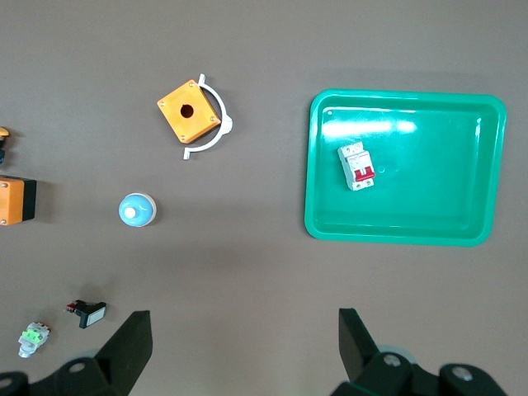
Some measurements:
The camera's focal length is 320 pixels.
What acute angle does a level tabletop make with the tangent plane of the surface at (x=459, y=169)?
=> 0°.
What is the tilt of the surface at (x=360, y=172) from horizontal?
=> 9°.
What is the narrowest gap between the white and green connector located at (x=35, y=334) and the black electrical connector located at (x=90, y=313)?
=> 7.4 cm.
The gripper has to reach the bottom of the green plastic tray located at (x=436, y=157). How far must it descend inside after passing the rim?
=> 2.7 cm.
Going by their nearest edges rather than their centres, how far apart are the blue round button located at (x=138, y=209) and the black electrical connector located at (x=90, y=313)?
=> 17.9 cm.
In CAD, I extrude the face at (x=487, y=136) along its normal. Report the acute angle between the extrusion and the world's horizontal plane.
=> 25°.
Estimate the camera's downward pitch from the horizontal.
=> 82°.
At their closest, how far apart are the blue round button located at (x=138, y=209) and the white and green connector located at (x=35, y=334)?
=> 28.8 cm.
